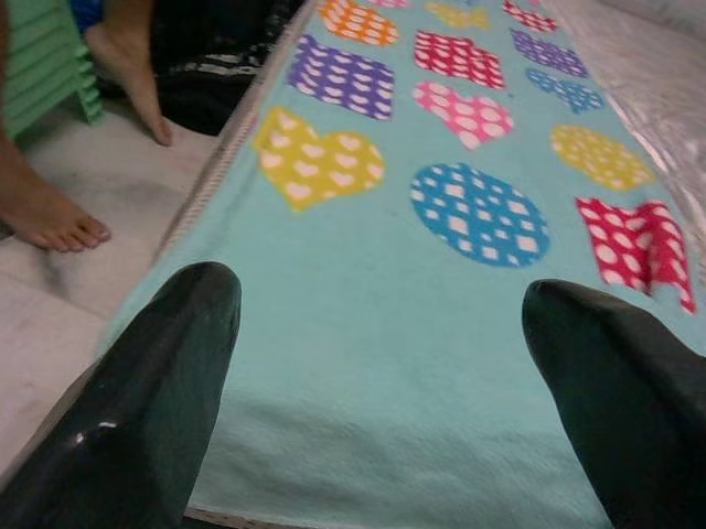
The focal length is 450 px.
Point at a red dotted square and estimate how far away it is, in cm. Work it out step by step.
Pixel: (447, 55)
Endpoints: (414, 46), (500, 68)
Size in pixels = √((500 - 414)² + (68 - 46)²) = 89 px
Physical size ≈ 13.4 cm
Distance from the camera = focal length × physical size / size in pixels = 450 × 13.4 / 89 = 67.8 cm
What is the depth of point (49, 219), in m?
0.746
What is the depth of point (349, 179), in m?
0.380
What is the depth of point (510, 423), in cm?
26.0
